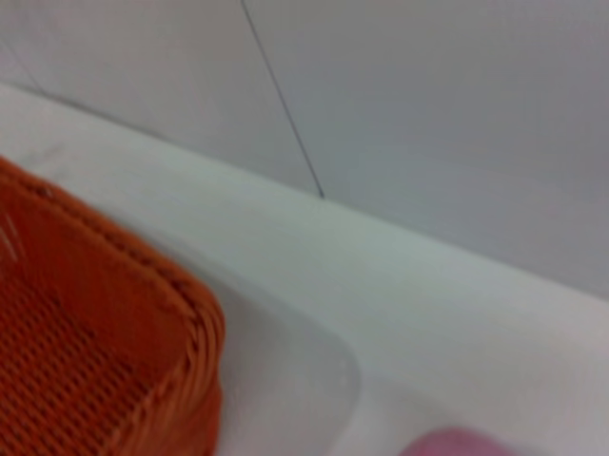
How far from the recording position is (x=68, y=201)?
1.052 ft

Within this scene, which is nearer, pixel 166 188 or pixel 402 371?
pixel 402 371

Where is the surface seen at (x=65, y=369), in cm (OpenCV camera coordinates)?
(-14.4, 8.2, 34.0)

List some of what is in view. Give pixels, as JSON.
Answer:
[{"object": "peach", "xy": [458, 443]}]

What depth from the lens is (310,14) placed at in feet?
0.881

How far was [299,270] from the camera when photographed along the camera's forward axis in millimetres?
357

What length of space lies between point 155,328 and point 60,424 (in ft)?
0.279

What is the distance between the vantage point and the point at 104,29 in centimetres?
42.3

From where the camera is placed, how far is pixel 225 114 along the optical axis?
39.3cm

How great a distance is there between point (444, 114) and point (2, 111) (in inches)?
21.92

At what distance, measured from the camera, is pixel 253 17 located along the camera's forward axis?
297 mm

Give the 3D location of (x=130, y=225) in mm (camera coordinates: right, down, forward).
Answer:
(-135, -3, 433)

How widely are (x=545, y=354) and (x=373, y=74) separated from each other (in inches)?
6.13

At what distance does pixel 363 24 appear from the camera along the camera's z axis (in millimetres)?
251

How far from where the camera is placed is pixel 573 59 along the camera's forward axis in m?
0.201

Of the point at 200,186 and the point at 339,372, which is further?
the point at 200,186

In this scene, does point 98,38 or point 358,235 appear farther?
point 98,38

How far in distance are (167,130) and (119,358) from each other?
8.33 inches
